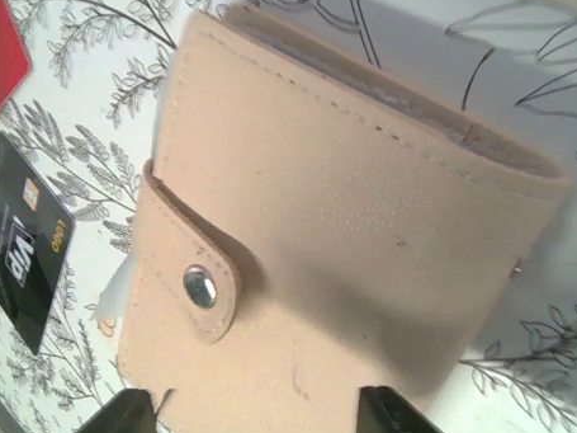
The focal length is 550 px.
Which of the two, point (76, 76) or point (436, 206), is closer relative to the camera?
point (436, 206)

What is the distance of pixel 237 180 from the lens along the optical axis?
0.108 meters

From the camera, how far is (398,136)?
87mm

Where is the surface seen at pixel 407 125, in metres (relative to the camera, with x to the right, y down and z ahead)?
(0.018, -0.014, 0.086)

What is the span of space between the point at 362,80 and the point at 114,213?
0.097 meters

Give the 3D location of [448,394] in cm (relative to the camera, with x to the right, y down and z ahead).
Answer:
(3.2, 3.6, 11.3)

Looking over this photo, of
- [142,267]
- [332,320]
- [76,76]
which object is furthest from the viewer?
[76,76]

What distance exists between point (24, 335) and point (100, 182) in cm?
10.6

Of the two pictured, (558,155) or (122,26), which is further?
(122,26)

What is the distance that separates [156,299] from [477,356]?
0.246 feet

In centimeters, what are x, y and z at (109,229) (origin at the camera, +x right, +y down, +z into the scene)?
(-5.8, 0.4, 17.2)

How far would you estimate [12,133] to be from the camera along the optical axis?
0.196 metres

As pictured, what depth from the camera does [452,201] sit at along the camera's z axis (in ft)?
0.281

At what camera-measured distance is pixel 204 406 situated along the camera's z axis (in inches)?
5.36

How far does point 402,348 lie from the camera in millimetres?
99

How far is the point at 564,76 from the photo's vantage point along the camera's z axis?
87 millimetres

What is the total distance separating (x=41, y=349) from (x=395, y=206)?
7.58 inches

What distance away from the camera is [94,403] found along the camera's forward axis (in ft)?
0.686

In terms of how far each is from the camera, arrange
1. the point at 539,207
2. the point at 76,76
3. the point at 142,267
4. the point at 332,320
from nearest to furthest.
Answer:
the point at 539,207
the point at 332,320
the point at 142,267
the point at 76,76

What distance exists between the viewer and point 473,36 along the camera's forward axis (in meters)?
0.093

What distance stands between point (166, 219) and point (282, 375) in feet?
0.140

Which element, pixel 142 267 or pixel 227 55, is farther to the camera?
pixel 142 267

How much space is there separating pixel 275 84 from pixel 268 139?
0.010m
